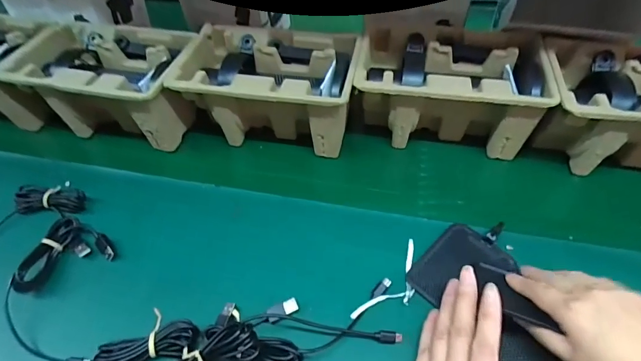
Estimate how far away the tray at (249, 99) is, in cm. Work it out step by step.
Edge pixels: (165, 80), (349, 102)
Real size ~ 25.3 cm
Apparent size = sqrt((349 - 165)**2 + (102 - 80)**2) = 185 px
Focal length ~ 370 px
Depth = focal length * real size / apparent size = 370 * 25.3 / 185 = 50.6 cm
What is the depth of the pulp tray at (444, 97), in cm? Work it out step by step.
Edge pixels: (353, 85), (560, 96)
Real size ~ 27.7 cm
Apparent size = sqrt((560 - 353)**2 + (96 - 85)**2) = 207 px
Depth = focal length * real size / apparent size = 370 * 27.7 / 207 = 49.5 cm
